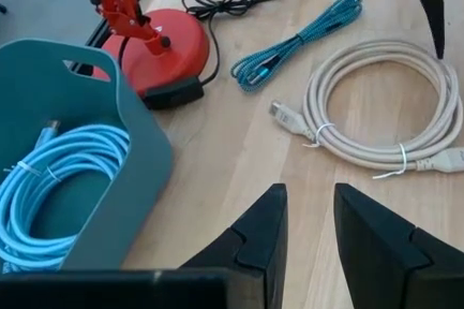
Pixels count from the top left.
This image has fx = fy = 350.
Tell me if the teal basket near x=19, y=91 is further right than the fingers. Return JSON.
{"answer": false}
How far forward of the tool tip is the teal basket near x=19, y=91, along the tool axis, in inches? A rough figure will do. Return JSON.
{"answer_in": 10}
